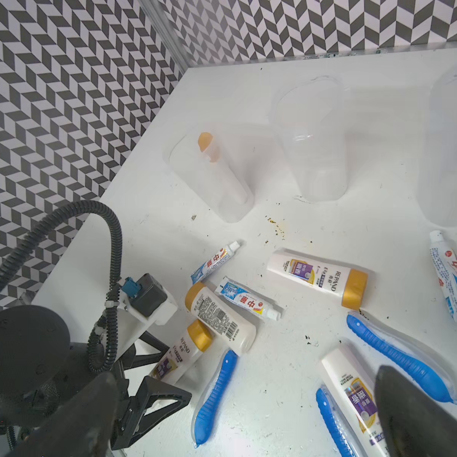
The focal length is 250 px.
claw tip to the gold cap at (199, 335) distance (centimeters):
26.0
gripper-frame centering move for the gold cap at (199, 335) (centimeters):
left by 4.2, down by 17.3
